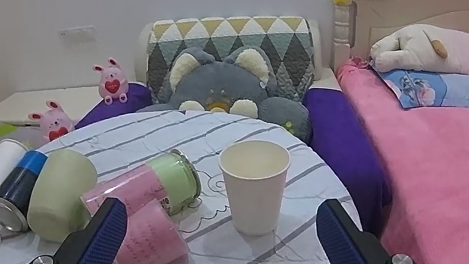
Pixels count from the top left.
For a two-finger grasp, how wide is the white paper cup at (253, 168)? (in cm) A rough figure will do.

6 cm

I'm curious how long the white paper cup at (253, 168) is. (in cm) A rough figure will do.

10 cm

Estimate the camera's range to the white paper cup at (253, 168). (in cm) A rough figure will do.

32 cm

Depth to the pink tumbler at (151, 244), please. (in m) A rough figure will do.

0.25 m

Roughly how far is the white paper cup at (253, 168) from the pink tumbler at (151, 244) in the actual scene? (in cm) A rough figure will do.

13 cm

